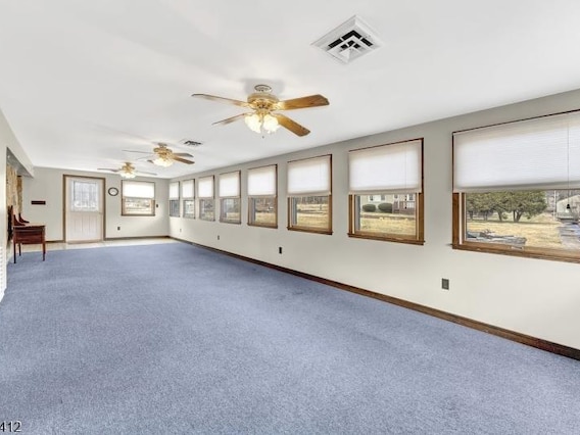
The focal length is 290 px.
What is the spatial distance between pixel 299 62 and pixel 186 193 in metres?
8.47

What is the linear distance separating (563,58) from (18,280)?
7297 millimetres

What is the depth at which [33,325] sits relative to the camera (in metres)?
3.07

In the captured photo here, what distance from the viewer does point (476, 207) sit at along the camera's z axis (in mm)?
3333

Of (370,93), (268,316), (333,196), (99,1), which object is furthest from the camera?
(333,196)

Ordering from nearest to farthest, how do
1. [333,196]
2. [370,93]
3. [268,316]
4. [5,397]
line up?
[5,397] → [370,93] → [268,316] → [333,196]

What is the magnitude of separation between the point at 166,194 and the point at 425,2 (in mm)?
11025

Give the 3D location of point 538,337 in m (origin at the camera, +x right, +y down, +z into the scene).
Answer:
(2.36, 1.14, 2.75)

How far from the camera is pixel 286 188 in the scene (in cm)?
581

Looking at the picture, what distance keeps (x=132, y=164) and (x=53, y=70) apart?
5.37 metres

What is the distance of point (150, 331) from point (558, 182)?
4136mm

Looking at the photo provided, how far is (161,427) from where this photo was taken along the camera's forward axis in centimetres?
167

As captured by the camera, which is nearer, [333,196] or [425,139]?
[425,139]

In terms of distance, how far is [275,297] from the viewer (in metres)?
4.14

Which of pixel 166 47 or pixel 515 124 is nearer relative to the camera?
pixel 166 47

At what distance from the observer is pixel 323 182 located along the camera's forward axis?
503cm

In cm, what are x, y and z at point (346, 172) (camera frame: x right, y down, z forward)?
(90, -72, 464)

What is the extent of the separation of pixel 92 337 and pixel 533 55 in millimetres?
4357

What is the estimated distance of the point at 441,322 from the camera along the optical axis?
3.34 m

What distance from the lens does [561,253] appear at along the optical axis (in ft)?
8.83

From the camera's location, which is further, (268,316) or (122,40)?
(268,316)

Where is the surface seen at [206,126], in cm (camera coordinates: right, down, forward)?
(-115, -126, 405)

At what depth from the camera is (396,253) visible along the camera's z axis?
3930mm
